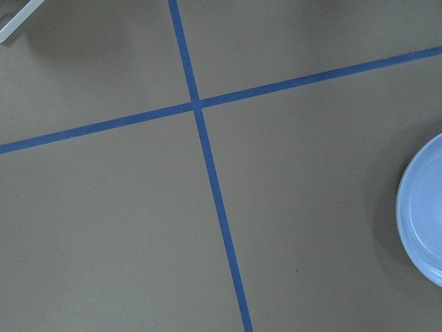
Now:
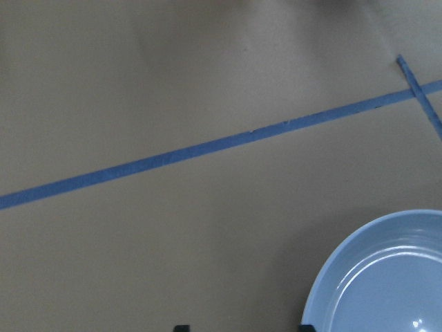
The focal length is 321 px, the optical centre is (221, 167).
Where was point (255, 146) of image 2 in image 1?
[387, 70]
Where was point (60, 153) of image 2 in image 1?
[264, 66]
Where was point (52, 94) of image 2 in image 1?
[256, 23]
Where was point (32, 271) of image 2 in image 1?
[253, 136]
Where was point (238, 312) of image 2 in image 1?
[363, 170]
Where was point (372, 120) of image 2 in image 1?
out of view
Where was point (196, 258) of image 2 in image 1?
[342, 138]
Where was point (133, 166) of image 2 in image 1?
[308, 78]
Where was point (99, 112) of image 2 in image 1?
[287, 38]
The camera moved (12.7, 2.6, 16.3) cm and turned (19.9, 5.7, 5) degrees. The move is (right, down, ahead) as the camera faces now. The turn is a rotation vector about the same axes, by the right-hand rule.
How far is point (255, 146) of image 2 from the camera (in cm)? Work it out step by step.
Match in image 1: (387, 70)
Lens distortion: small
Corrected for the turn = (387, 70) rotated by (-19.9, -5.7, -5) degrees = (338, 174)
Disparity in x = 338 − 255 = 83 px
Pixels from centre = 338 − 221 = 117 px
Depth = (focal length × move right − pixels from centre × move ahead) ÷ disparity = (321 × 12.7 − 117 × 16.3) ÷ 83 = (4076.7 − 1907.1) ÷ 83 = 2169.6 ÷ 83 = 26.1 cm
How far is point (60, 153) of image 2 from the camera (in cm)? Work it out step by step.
Match in image 1: (264, 66)
Lens distortion: small
Corrected for the turn = (264, 66) rotated by (-19.9, -5.7, -5) degrees = (227, 179)
Disparity in x = 227 − 60 = 167 px
Pixels from centre = 227 − 221 = 6 px
Depth = (focal length × move right − pixels from centre × move ahead) ÷ disparity = (321 × 12.7 − 6 × 16.3) ÷ 167 = (4076.7 − 97.8) ÷ 167 = 3978.9 ÷ 167 = 23.8 cm
